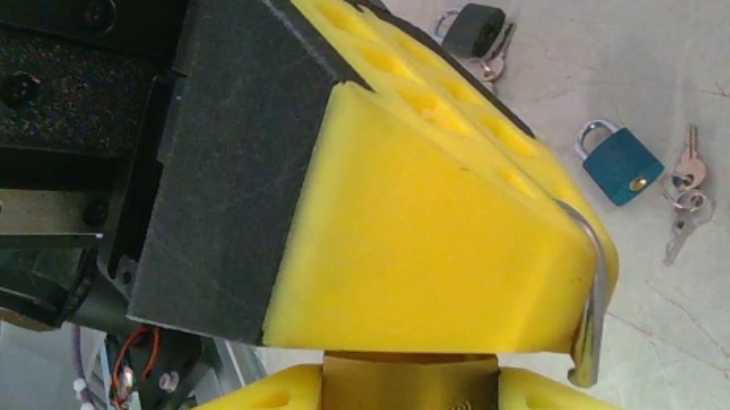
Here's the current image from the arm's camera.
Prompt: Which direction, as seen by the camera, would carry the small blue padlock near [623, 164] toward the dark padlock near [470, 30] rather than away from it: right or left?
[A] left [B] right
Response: A

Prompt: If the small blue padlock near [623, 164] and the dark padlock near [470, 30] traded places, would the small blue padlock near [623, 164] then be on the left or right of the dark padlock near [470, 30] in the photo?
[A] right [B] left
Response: B

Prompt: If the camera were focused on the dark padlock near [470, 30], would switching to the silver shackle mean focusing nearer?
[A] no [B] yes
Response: B

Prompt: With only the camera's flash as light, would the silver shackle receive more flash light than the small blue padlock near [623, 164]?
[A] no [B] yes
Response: B

